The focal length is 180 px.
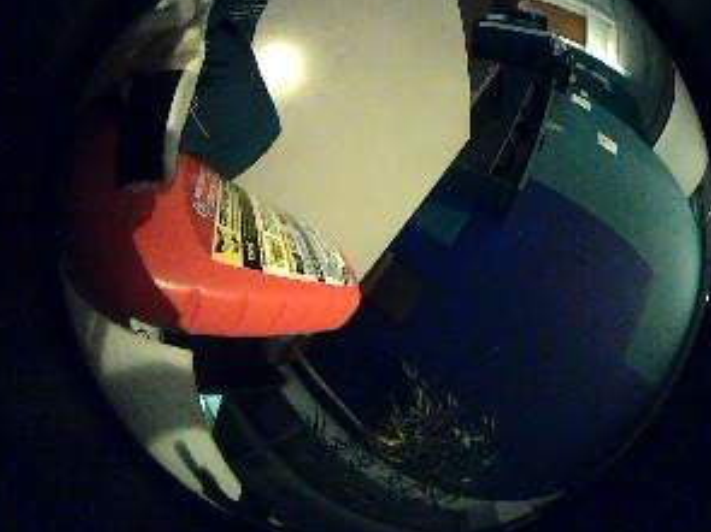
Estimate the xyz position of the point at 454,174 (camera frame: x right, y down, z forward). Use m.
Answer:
(0.616, -0.560, 0.920)

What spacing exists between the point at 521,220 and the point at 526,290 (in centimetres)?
53.7

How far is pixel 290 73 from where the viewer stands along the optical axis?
0.136 metres

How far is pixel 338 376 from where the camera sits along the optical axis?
1875 mm

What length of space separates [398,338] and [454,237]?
38.32 inches

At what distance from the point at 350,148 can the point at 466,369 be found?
1.600 meters

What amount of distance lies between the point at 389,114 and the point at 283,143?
0.211 meters

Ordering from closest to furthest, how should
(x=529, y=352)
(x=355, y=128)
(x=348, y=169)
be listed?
(x=355, y=128) < (x=348, y=169) < (x=529, y=352)

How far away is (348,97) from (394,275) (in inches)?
58.11

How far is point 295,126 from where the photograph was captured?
193mm

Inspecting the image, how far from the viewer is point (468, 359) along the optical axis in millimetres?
1158

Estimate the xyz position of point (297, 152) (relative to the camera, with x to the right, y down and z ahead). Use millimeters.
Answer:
(-89, -155, 222)

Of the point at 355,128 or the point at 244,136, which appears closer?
the point at 244,136

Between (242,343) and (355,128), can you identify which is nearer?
(355,128)

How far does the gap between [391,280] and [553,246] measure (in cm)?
135.8

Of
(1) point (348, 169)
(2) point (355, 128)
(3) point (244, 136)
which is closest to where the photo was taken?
(3) point (244, 136)

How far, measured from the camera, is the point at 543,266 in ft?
2.875

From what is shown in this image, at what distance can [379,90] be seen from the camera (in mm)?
211

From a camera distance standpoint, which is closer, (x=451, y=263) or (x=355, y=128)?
(x=355, y=128)

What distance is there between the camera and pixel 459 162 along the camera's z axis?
0.803m

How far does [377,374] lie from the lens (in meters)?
1.599

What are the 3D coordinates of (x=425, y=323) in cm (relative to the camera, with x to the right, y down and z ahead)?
(53.8, 48.3, 138.0)

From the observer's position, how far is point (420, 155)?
38.9cm
